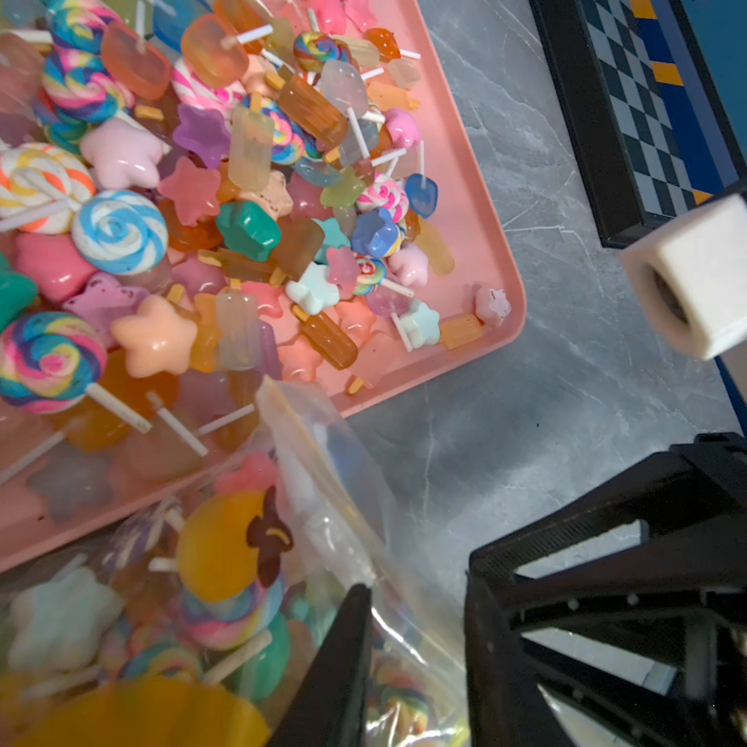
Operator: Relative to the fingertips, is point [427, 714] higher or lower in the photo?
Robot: In the photo, point [427, 714] appears lower than the fingertips.
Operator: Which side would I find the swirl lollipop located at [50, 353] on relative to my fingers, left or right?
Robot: The answer is left.
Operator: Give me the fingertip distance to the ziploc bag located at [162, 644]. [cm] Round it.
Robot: Looks like 7 centimeters.
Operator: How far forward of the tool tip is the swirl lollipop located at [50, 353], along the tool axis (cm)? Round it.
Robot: 4 centimeters.
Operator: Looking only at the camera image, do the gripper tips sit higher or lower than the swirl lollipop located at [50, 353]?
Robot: In the camera image, the gripper tips appear lower than the swirl lollipop located at [50, 353].
